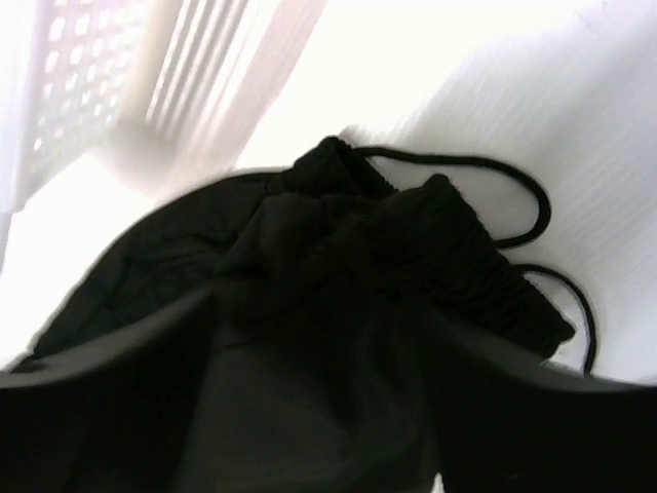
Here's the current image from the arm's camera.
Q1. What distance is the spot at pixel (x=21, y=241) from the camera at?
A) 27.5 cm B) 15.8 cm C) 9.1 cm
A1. A

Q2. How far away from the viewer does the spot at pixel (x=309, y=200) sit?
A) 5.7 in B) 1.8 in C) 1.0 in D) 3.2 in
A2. A

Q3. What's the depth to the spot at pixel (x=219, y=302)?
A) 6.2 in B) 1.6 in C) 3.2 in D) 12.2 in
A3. A

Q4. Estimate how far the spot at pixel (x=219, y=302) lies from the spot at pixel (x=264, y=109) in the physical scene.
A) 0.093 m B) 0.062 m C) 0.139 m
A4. A

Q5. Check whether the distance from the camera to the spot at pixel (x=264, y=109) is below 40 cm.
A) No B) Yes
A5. B

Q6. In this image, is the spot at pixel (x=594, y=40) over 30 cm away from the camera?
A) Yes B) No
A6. B

